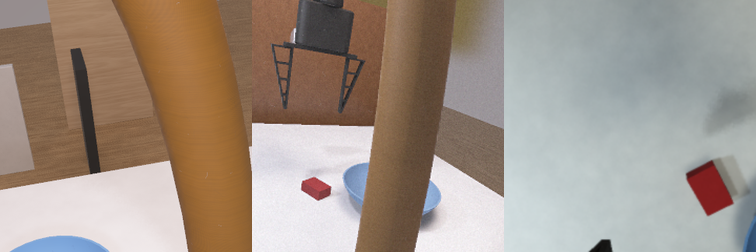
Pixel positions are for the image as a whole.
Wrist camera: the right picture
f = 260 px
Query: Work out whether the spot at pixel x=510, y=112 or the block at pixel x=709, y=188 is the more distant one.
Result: The spot at pixel x=510, y=112.
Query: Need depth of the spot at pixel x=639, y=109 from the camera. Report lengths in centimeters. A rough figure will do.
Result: 23cm.
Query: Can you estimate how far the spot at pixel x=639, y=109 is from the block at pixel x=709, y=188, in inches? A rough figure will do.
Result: 4in.
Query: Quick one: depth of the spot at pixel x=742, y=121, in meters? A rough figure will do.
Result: 0.22m.
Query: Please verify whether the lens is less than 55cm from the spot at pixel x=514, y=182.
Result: Yep.
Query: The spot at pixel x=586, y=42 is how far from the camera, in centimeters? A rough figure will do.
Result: 23cm.
